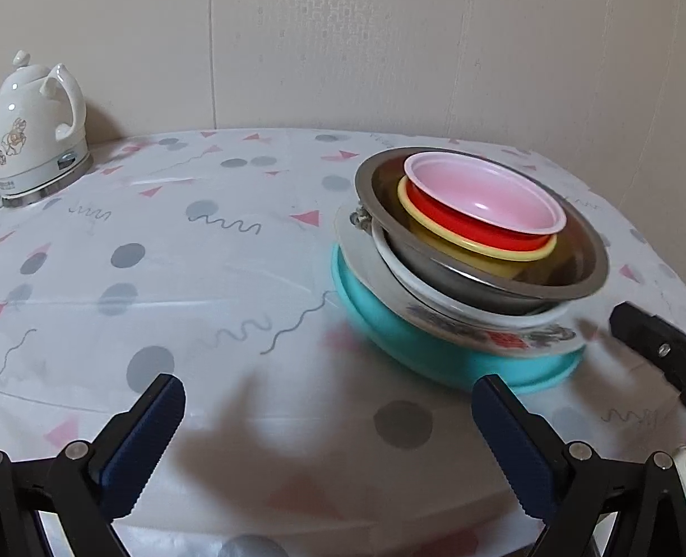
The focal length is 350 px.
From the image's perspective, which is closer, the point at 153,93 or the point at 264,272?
the point at 264,272

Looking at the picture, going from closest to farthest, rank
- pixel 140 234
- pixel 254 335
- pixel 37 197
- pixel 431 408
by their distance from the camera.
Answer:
pixel 431 408
pixel 254 335
pixel 140 234
pixel 37 197

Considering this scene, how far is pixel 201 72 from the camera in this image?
39.8 cm

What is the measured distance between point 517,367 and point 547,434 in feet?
0.375

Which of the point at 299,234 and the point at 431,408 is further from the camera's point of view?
the point at 299,234

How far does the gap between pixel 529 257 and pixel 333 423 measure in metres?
0.139

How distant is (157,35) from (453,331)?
513 millimetres

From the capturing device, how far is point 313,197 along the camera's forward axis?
0.312 metres

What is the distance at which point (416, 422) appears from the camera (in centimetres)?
15.8

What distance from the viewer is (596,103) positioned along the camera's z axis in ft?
1.753

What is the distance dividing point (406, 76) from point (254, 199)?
0.343 meters

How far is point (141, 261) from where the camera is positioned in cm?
22.6

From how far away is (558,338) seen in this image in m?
0.162

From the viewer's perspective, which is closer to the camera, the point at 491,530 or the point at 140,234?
the point at 491,530

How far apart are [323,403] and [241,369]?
0.047 meters

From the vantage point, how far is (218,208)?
286 mm

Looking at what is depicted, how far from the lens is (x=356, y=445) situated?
0.484 feet

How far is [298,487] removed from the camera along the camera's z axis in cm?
12.9

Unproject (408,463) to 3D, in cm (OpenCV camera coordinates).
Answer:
(3.1, 8.6, 14.2)

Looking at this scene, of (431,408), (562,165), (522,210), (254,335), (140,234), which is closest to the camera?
(431,408)

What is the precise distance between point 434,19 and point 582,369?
0.507 m

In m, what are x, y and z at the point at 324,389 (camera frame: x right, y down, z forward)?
(-0.009, 0.057, 0.169)

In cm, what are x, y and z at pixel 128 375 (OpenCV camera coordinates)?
(-11.7, 5.4, 15.7)
